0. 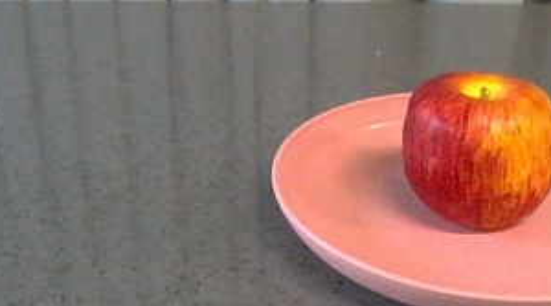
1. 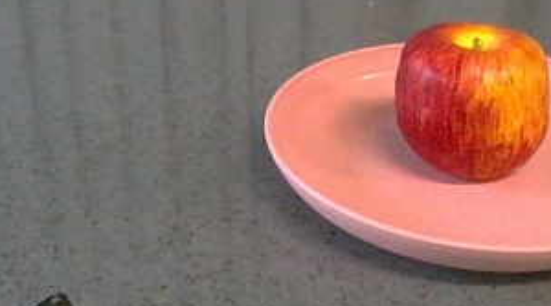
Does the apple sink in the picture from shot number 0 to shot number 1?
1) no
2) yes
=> 1)
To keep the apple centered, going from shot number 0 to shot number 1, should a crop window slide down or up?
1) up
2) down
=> 1)
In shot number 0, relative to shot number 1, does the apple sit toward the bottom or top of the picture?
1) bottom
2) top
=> 1)
